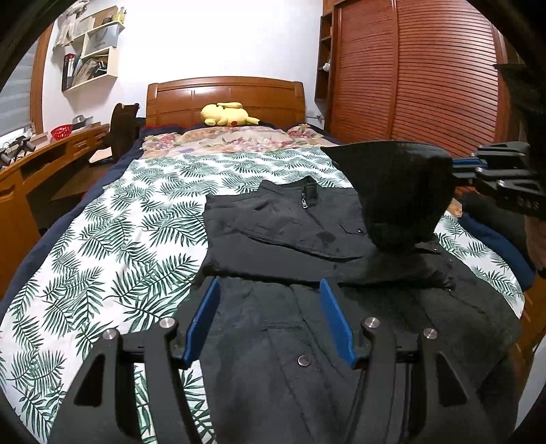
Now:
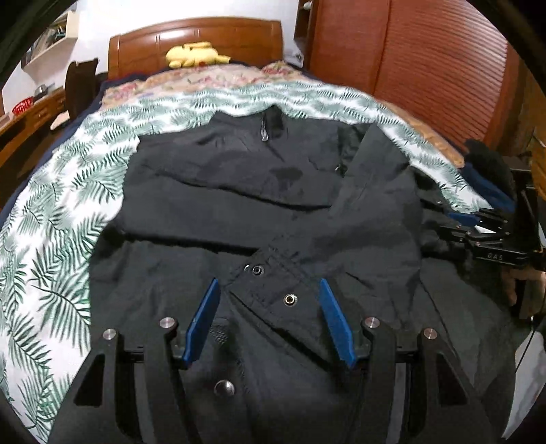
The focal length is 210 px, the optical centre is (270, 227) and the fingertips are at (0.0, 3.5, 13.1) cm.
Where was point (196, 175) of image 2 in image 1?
[265, 235]
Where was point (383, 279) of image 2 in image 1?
[399, 305]
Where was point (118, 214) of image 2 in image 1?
[208, 257]
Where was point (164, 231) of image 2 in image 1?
[250, 271]
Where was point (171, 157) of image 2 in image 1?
[241, 219]
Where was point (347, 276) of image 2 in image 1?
[372, 304]
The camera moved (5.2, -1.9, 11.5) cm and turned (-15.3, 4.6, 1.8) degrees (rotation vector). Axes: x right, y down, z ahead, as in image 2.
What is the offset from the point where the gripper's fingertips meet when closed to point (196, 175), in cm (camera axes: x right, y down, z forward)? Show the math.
In image 1: (265, 235)
Lens distortion: too large to triangulate
Estimated depth ≈ 25.1 cm
Right of the camera ≈ -9.5 cm
Down from the camera ≈ -6.7 cm
From the fingertips = (right, down, depth) - fingertips = (-9.5, -6.7, 25.1) - (0.0, 3.5, 13.1) = (-9.5, -10.2, 12.0) cm
Between the fingers? no
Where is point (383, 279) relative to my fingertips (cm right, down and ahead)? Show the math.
In image 1: (399, 305)
Lens distortion: too large to triangulate
Estimated depth ≈ 15.2 cm
Right of the camera ≈ 9.3 cm
Down from the camera ≈ 4.3 cm
From the fingertips = (right, down, depth) - fingertips = (9.3, 4.3, 15.2) - (0.0, 3.5, 13.1) = (9.3, 0.8, 2.1) cm
Between the fingers? no
